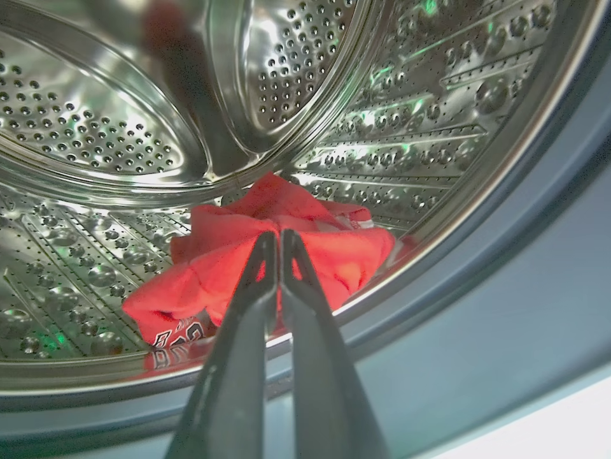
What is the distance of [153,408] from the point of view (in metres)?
0.164

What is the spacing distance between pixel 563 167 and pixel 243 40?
12.30 inches

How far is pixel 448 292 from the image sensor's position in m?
0.183

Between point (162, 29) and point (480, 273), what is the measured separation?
1.179ft

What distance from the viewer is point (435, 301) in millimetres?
186

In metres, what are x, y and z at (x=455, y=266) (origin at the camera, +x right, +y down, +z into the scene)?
(0.084, 0.021, 0.181)

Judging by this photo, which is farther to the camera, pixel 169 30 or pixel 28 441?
pixel 169 30

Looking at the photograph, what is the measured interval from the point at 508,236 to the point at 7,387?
255 mm

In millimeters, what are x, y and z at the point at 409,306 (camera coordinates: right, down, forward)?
(61, 46, 192)

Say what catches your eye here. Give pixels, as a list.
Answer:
- red garment (217, 255)
- steel drum (40, 127)

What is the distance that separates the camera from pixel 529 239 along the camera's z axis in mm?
155

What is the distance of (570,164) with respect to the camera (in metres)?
0.145

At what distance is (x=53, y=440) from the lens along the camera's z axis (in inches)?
5.51

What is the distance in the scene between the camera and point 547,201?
0.492 ft

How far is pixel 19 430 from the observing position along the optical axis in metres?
0.132

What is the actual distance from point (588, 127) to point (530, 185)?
0.033 m
